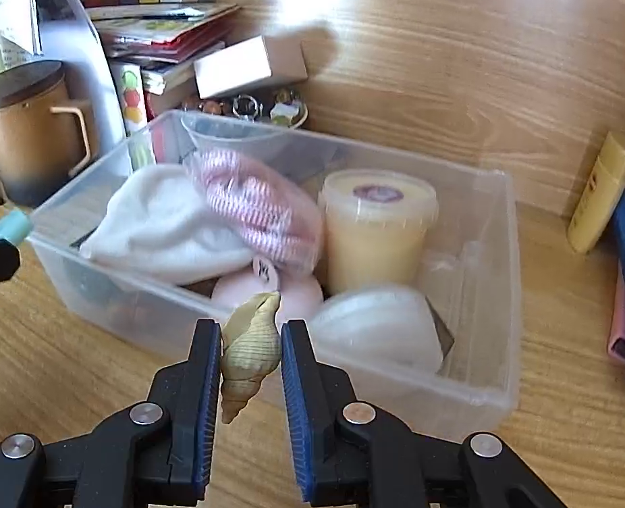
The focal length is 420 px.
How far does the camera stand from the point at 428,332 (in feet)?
0.60

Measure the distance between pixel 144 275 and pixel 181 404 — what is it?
0.367 ft

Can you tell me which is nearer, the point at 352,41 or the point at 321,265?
the point at 321,265

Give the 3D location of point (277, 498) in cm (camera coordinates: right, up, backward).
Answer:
(-1.3, -11.8, -17.7)

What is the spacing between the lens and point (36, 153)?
289 mm

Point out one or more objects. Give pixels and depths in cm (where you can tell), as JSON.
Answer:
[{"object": "cream spiral shell", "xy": [250, 354], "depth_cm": 11.7}, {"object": "clear plastic bin", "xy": [489, 391]}, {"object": "yellow tub", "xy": [378, 222], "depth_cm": 21.0}, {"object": "white cloth", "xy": [165, 229], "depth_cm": 19.4}, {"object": "wooden desk", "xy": [590, 459]}]

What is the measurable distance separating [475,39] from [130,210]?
0.955ft

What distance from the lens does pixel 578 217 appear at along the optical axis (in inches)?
12.27

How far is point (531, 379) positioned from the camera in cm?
23.1

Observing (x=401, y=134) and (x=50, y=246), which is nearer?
(x=50, y=246)

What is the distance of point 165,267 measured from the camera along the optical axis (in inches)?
7.43

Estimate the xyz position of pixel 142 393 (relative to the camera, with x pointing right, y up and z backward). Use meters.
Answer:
(-0.092, -0.079, -0.211)

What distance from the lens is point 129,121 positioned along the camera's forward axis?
0.33 metres

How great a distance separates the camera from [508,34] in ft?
0.91

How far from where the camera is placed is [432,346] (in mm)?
184

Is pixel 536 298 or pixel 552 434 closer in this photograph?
pixel 552 434

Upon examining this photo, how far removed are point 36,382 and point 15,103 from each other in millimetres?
216

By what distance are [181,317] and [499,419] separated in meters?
0.14
